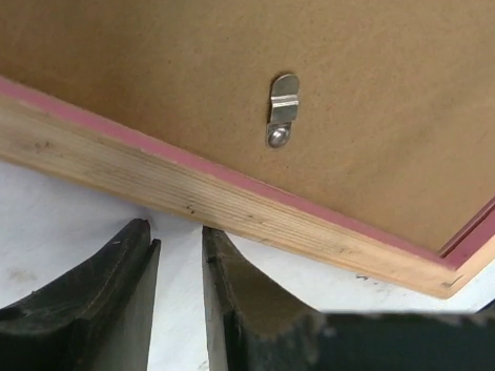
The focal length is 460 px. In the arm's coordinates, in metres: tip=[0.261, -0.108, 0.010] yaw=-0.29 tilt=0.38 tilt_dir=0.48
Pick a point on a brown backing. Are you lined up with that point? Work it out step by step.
Brown backing: at (451, 26)
Where the gripper would land: (172, 222)
Gap right in the picture ≈ 0.084 m
Gap up in the picture ≈ 0.060 m
Picture right, in the arm's axes = (cos(yaw), sin(yaw)) = (cos(-0.29), sin(-0.29)) = (0.958, -0.286)
Picture up, in the arm's axes = (-sin(yaw), cos(yaw)) = (0.286, 0.958)
Move = gap right · picture right + gap up · picture up = 0.084 · (0.958, -0.286) + 0.060 · (0.286, 0.958) = (0.098, 0.033) m
Goal = tip + move = (0.261, -0.108) + (0.098, 0.033) = (0.359, -0.075) m
Length of the move = √(0.098² + 0.033²) = 0.103 m
Lined up (within 0.02 m)? 0.103 ≥ 0.02, so no
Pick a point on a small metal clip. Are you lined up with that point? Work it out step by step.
Small metal clip: at (284, 87)
Where the gripper would land: (172, 222)
Gap right in the picture ≈ 0.033 m
Gap up in the picture ≈ 0.046 m
Picture right, in the arm's axes = (cos(yaw), sin(yaw)) = (cos(-0.29), sin(-0.29)) = (0.958, -0.286)
Picture up, in the arm's axes = (-sin(yaw), cos(yaw)) = (0.286, 0.958)
Move = gap right · picture right + gap up · picture up = 0.033 · (0.958, -0.286) + 0.046 · (0.286, 0.958) = (0.045, 0.035) m
Goal = tip + move = (0.261, -0.108) + (0.045, 0.035) = (0.306, -0.073) m
Length of the move = √(0.045² + 0.035²) = 0.057 m
Lined up (within 0.02 m)? 0.057 ≥ 0.02, so no
